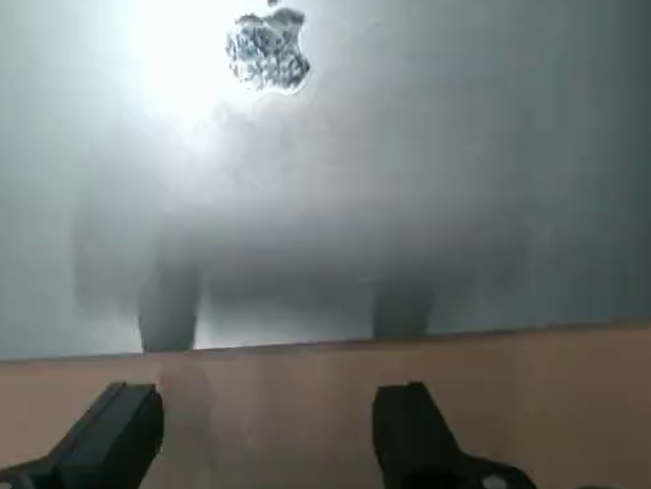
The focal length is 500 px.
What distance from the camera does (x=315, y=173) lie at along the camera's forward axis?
0.179m

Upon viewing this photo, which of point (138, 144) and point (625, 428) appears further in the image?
point (625, 428)

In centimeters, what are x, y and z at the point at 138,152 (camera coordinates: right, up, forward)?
(-6.6, 3.3, 17.3)

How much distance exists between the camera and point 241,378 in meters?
0.189

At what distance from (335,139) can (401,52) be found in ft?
0.125

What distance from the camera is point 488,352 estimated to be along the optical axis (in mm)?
195

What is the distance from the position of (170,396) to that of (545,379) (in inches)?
5.68

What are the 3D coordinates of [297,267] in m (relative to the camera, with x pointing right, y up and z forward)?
(-0.010, -0.008, 0.184)

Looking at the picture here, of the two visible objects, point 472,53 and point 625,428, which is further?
point 625,428

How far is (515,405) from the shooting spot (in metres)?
0.198

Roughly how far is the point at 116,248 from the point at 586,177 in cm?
17.4

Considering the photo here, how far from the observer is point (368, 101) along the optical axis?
178 millimetres

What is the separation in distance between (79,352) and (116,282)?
0.100 ft

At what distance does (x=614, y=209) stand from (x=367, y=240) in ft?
0.305

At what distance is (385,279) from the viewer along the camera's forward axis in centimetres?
18.7

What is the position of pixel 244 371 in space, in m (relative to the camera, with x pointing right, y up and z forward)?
(-0.031, -0.048, 0.189)

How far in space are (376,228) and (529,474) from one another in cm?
11.7

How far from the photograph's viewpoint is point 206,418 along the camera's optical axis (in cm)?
19.0

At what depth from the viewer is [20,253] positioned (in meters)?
0.175

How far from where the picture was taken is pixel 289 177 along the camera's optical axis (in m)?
0.179
